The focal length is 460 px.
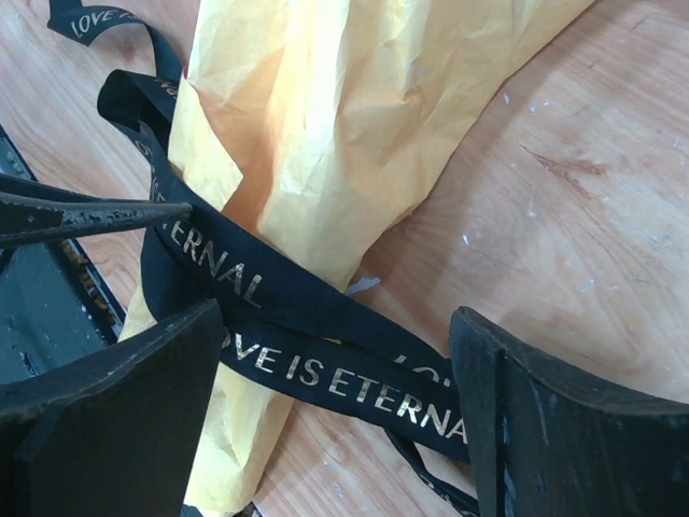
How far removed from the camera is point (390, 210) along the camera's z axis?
15.2cm

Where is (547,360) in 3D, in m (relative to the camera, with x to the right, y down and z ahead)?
(0.042, 0.021, 0.095)

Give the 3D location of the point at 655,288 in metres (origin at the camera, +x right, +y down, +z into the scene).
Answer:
(0.100, 0.010, 0.146)

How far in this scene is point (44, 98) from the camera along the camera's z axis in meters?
0.325

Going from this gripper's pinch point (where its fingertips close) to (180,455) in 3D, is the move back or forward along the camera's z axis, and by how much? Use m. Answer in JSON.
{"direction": "back", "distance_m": 0.034}

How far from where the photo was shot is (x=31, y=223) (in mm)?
111

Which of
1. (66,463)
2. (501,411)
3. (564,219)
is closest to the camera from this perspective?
(66,463)

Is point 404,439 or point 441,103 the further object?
point 404,439

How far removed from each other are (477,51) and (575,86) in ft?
0.139

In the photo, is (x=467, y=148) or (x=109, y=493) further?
(x=467, y=148)

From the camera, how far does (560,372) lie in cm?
8.8

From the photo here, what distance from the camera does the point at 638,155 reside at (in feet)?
0.490

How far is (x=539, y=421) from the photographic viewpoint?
7.4 cm

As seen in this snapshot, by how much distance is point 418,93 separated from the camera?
0.143 metres

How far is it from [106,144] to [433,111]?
223 mm

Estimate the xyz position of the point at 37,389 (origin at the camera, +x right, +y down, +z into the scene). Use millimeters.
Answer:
(-52, 22, 79)

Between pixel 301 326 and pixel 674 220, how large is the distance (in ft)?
0.405

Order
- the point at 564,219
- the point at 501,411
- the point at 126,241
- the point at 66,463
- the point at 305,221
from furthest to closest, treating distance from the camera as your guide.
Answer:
the point at 126,241
the point at 564,219
the point at 305,221
the point at 501,411
the point at 66,463

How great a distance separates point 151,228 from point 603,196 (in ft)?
0.520

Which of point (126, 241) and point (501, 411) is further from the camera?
point (126, 241)

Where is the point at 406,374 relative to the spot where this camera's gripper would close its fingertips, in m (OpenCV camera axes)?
(0.023, 0.021, 0.001)

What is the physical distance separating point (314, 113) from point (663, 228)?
11.6 cm

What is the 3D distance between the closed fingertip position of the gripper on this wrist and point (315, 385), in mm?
26

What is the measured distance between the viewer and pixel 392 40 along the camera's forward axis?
5.02 inches

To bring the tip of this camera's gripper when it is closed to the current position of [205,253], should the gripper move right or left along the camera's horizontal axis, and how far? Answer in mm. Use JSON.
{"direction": "left", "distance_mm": 42}

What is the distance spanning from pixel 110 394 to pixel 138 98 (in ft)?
0.644

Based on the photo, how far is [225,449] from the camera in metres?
0.179
